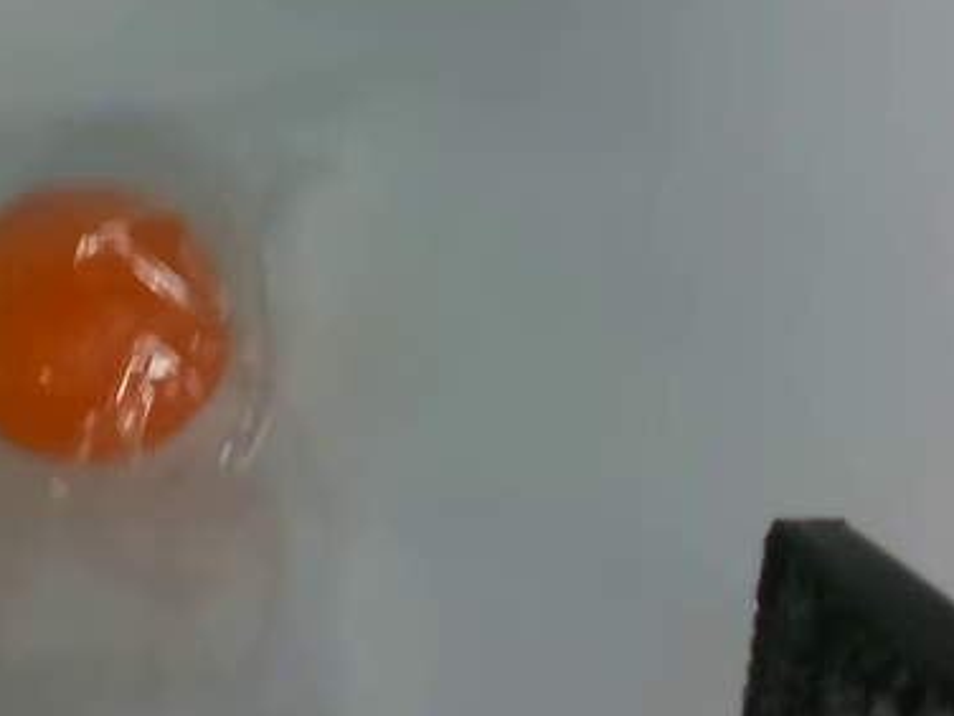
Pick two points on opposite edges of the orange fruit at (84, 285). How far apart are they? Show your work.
True size ≈ 7.3 cm
Edges: (84, 189), (84, 460)
Size in pixels = 460 − 189 = 271 px
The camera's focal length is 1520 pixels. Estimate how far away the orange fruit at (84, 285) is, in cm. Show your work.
Depth = focal length × true size ÷ size in pixels = 1520 × 7.3 ÷ 271 = 40.9 cm
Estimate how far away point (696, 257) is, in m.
0.440
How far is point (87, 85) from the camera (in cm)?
50.4
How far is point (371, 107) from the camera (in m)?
0.481
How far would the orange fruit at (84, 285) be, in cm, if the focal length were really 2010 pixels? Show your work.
Depth = focal length × true size ÷ size in pixels = 2010 × 7.3 ÷ 271 = 54.1 cm
